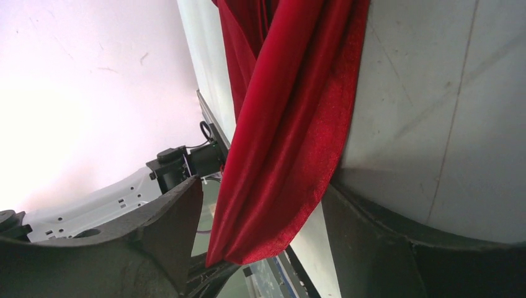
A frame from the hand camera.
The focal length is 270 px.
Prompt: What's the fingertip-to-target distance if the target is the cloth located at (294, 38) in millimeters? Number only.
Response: 78

